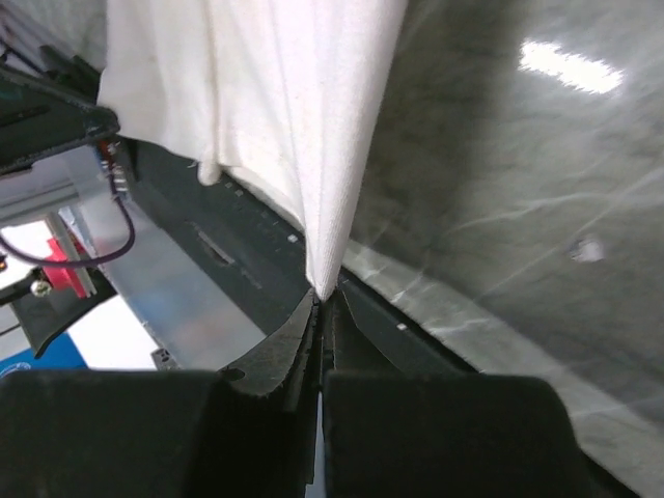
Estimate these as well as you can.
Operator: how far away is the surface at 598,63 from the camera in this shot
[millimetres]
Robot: about 92 mm
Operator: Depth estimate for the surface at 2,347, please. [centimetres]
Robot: about 170.4 cm
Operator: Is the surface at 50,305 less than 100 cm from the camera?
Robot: no
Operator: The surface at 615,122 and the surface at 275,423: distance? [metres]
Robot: about 0.099 m
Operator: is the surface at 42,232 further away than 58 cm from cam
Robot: yes
